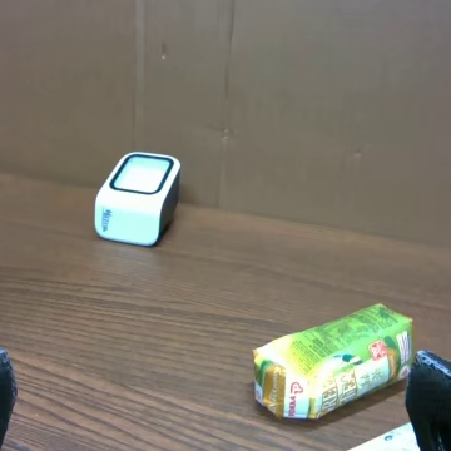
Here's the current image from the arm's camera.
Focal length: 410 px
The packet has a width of 5.9 centimeters.
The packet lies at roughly 29.6 centimeters from the camera.
